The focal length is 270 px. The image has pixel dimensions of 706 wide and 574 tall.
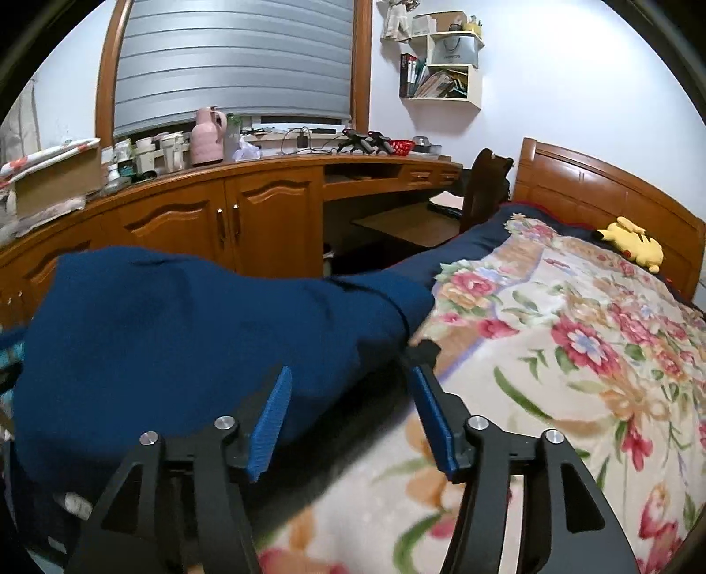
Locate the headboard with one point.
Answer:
(609, 190)

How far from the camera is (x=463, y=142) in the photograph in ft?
4.674

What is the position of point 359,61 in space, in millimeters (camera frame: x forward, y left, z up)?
(1313, -52, 1494)

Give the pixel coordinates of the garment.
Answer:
[177, 336]

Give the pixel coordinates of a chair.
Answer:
[481, 190]

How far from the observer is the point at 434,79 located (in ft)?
4.191

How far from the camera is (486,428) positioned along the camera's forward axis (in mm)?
71

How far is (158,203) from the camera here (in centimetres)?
60.1

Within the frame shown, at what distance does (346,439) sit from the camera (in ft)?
0.762

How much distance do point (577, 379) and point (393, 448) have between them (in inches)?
12.39

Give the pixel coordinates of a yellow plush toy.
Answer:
(631, 243)

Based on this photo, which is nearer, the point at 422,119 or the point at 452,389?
the point at 452,389

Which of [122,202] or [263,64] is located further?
[263,64]

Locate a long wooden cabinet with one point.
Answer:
(265, 221)

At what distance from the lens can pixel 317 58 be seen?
1.156 m

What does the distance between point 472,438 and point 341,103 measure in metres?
1.820

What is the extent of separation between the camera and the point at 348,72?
1.340 metres

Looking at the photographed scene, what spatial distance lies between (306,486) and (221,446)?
0.166 m

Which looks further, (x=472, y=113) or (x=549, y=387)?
(x=472, y=113)

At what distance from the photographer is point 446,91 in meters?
1.276

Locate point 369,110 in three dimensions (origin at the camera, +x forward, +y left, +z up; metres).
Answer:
(1.559, -0.122, 1.222)

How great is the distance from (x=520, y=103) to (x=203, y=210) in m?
1.703
